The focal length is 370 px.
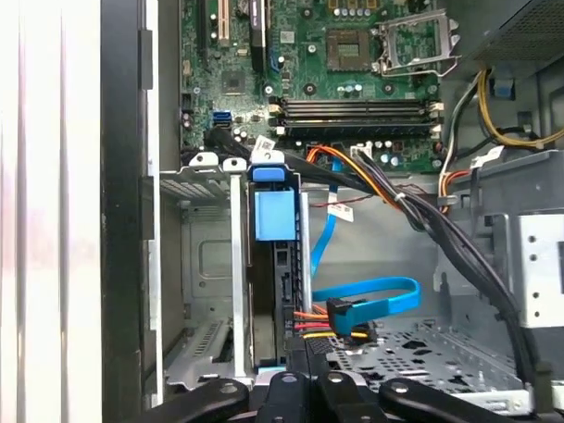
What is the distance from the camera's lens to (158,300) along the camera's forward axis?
182 mm

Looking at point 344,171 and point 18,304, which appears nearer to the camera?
point 344,171

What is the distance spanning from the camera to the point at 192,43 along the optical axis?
343 millimetres

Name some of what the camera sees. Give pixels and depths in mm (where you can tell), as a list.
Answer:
- disk (284, 287): 200 mm
- blue data cable (377, 296)

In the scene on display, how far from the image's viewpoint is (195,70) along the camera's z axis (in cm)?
34.1

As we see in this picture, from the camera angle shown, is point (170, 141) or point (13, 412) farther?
point (13, 412)

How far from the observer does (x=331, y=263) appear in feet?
1.16

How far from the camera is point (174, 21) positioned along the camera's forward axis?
32.8 centimetres

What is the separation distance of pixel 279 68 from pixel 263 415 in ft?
1.02

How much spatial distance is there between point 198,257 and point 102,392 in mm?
180

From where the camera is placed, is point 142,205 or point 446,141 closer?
point 142,205

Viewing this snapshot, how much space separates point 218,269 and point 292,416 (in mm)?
257

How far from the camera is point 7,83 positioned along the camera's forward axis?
1.157ft

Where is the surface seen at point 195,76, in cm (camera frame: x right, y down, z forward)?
(-8.0, -12.6, 34.1)

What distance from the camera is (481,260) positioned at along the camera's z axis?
24.5 centimetres

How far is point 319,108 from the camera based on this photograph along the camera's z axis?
0.34m

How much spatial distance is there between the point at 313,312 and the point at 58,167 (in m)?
0.29

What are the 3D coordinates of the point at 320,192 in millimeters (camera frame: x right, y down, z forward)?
(34, -16, 321)
